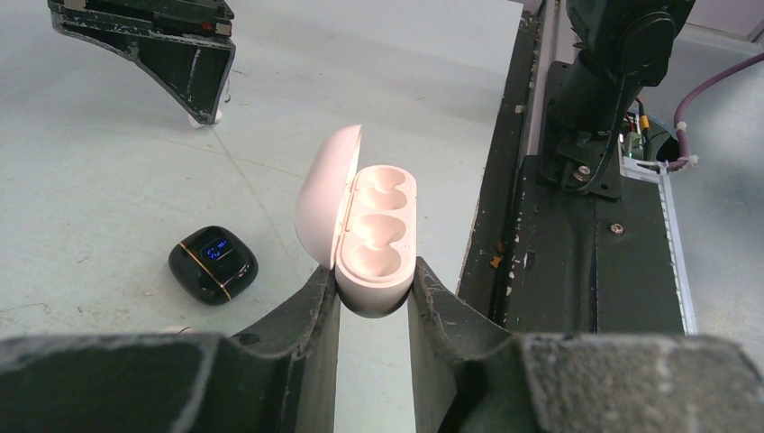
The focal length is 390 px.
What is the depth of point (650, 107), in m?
0.419
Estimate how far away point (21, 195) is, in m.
0.284
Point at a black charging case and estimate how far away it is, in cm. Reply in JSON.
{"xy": [213, 262], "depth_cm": 23.9}
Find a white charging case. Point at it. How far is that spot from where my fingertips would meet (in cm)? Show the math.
Where the fingertips would meet: pixel (378, 263), depth ≈ 14.9 cm
White charging case: pixel (357, 207), depth ≈ 12.9 cm
Ahead = object depth - fingertip depth = 12.9 - 14.9 = -2.0 cm
Right of the fingertips ≈ -0.7 cm
Down from the fingertips ≈ -2.1 cm
Straight-line distance = √(ahead² + right² + down²) = √((-2.0)² + (-0.7)² + (-2.1)²) = 3.0 cm
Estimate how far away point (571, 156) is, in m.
0.335
